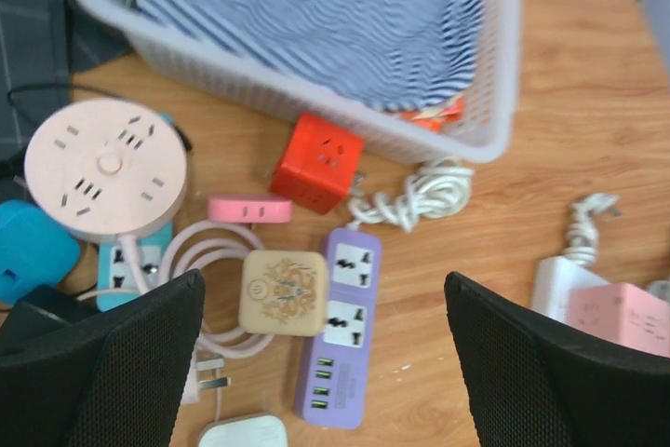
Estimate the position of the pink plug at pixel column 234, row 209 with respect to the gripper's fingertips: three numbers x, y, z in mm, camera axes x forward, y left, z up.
151, 67, 32

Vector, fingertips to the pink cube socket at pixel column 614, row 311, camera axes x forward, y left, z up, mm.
206, -260, -56

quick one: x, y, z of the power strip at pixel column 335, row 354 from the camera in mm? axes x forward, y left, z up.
319, -9, -100

